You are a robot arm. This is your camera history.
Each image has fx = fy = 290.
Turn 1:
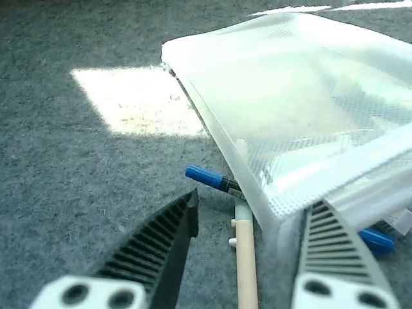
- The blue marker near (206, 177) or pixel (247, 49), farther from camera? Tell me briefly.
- Farther: pixel (247, 49)
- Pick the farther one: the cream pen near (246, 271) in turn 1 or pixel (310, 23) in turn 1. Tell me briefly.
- My answer is pixel (310, 23) in turn 1.
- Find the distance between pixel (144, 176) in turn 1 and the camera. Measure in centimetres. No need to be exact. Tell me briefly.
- Somewhere near 23 centimetres.
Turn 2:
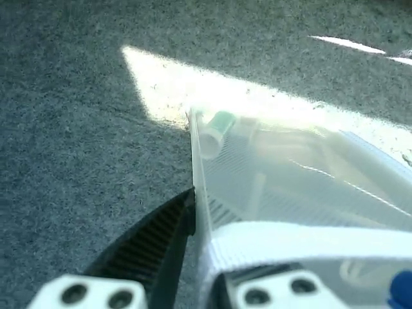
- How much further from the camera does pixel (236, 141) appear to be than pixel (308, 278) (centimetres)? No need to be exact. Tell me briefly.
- Approximately 19 centimetres.
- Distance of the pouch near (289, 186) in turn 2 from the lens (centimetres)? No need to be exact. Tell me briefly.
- About 25 centimetres.
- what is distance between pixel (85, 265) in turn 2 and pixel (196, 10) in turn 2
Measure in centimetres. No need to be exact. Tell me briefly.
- Roughly 28 centimetres.
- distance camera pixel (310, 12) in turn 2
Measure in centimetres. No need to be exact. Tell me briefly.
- Roughly 31 centimetres.
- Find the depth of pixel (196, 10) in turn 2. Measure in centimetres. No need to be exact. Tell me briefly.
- I'd estimate 31 centimetres.
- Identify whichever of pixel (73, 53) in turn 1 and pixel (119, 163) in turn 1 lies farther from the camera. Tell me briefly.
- That's pixel (73, 53) in turn 1.
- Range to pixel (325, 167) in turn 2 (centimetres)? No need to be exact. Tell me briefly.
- Close to 27 centimetres.
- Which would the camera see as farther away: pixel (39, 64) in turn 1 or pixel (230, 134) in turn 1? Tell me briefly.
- Pixel (39, 64) in turn 1 is more distant.
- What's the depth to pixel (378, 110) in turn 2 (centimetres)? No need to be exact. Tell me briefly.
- The camera is 29 centimetres from pixel (378, 110) in turn 2.
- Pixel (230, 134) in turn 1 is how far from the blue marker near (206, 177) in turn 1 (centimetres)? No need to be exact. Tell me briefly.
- It comes to 4 centimetres.
